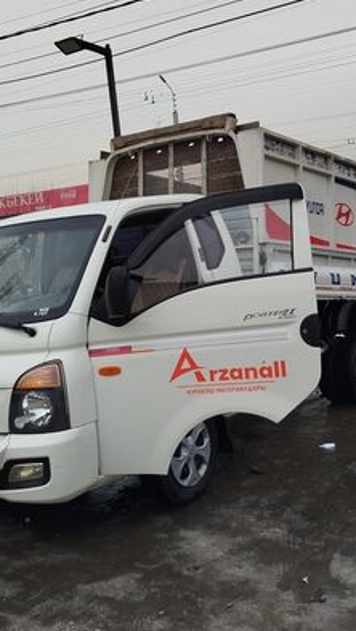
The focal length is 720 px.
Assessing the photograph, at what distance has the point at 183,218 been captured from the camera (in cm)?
469

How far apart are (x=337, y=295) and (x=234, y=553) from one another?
11.6ft

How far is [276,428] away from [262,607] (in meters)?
3.66

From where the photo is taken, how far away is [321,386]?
791cm

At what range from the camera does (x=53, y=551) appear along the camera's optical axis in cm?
447

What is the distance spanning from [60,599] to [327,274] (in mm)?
4282

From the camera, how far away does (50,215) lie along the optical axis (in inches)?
201

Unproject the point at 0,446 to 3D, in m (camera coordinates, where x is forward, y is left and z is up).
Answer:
(4.05, 0.99, -0.73)

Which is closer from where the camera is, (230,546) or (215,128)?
(230,546)

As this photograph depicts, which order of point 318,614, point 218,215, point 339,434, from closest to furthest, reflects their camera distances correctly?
point 318,614 → point 218,215 → point 339,434

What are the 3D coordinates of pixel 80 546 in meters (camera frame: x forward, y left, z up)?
(4.51, 0.60, -1.42)

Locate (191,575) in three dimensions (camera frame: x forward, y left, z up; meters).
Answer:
(4.02, -0.07, -1.42)

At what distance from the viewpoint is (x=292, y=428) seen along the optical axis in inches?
284

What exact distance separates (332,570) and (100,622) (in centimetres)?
128

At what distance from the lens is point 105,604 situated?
3779 millimetres

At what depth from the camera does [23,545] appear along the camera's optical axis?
181 inches

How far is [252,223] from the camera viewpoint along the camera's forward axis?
4858 mm

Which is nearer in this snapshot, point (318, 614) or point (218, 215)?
point (318, 614)

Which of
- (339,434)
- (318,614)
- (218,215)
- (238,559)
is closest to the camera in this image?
(318,614)

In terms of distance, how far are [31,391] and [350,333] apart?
4501 mm

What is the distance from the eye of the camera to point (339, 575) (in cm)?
392

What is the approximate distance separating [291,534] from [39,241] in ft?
8.31

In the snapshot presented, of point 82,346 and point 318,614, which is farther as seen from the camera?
point 82,346
